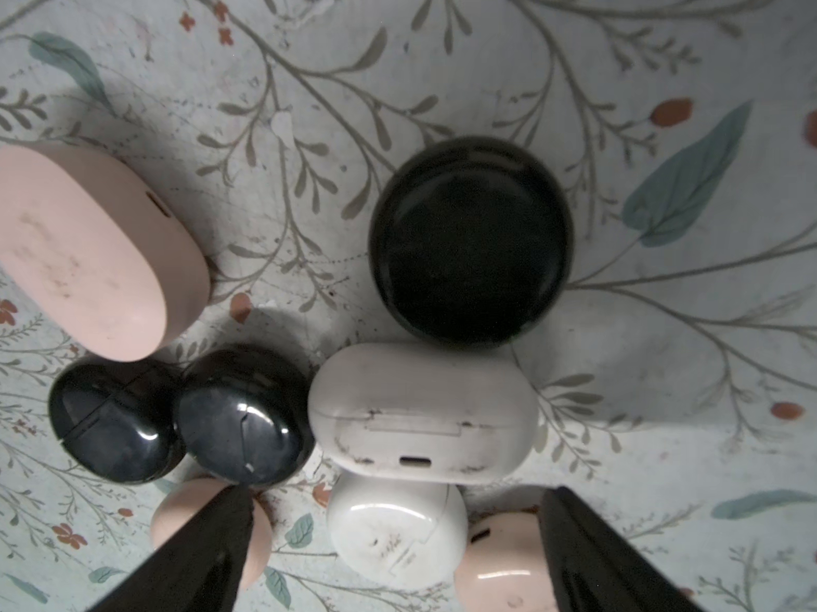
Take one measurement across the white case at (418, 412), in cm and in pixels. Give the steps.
True size ≈ 6.5 cm
Edge pixels: (308, 404), (536, 421)
Size in pixels = sqrt((536 - 308)^2 + (421 - 404)^2) = 229 px
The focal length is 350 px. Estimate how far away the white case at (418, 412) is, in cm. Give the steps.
Distance from the camera = focal length * true size / size in pixels = 350 * 6.5 / 229 = 9.9 cm
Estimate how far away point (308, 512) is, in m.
0.150
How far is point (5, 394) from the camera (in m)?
0.153
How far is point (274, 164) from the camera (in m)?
0.100
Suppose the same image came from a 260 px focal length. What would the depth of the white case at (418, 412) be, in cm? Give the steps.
Distance from the camera = focal length * true size / size in pixels = 260 * 6.5 / 229 = 7.4 cm
